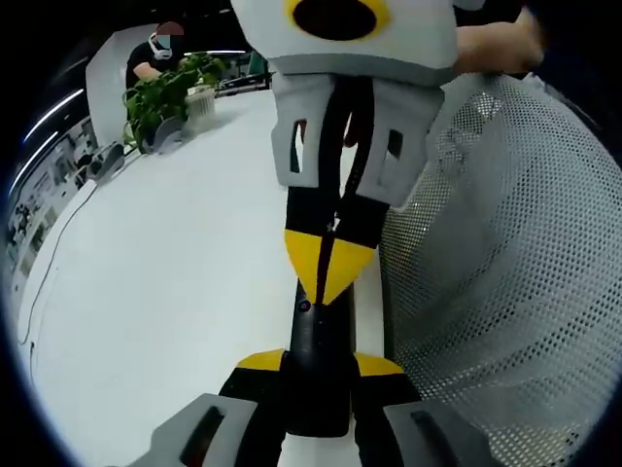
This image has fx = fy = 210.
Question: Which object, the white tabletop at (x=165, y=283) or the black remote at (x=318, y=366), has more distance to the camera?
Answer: white tabletop

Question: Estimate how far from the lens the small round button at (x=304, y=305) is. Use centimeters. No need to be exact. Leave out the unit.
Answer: 14

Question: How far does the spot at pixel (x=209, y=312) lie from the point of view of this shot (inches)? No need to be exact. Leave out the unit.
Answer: 5

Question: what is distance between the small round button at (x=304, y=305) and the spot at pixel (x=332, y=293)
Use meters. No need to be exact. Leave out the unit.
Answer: 0.03

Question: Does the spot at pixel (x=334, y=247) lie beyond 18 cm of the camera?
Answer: No

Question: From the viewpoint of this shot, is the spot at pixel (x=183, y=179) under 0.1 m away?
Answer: No

